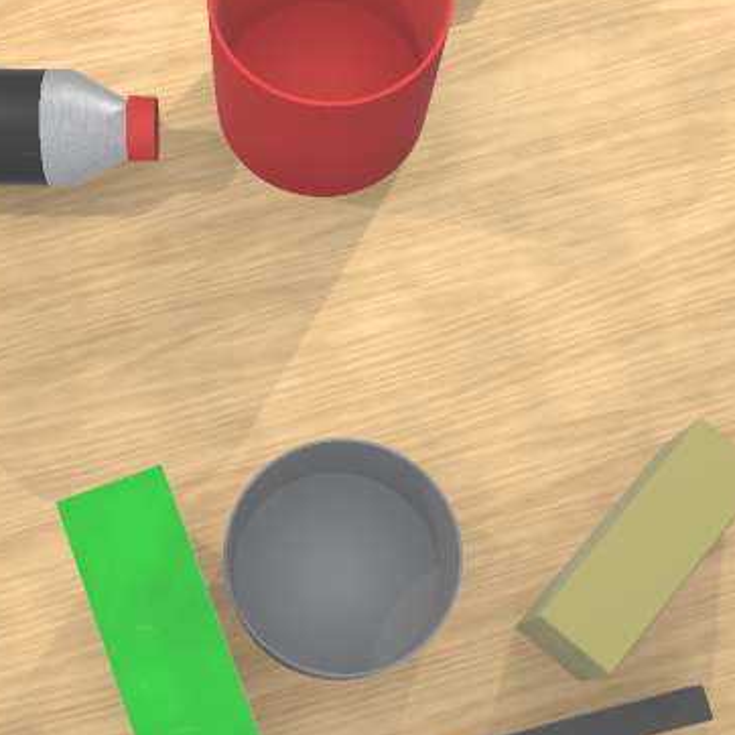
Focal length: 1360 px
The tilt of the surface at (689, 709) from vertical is 90 degrees.
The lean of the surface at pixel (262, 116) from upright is 0 degrees.
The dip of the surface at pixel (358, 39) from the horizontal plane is 0 degrees.
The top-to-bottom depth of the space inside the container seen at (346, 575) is 6 cm.
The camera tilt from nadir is 16 degrees.
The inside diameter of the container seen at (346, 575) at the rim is 10 cm.
